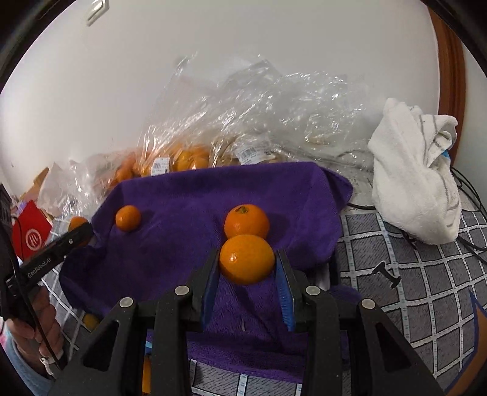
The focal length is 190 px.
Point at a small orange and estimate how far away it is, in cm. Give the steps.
Position in the image: (244, 219)
Opposite edges: (225, 221), (268, 221)
Span in pixels = 268 - 225 = 43 px
True span ~ 4.1 cm
Depth = focal length * true span / span in pixels = 190 * 4.1 / 43 = 18.1 cm
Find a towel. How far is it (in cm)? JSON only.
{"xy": [185, 208], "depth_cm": 24.4}
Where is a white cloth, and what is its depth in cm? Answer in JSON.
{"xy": [404, 197], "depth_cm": 13.4}
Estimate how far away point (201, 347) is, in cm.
9.1
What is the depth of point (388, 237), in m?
0.148
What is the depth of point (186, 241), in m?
0.200
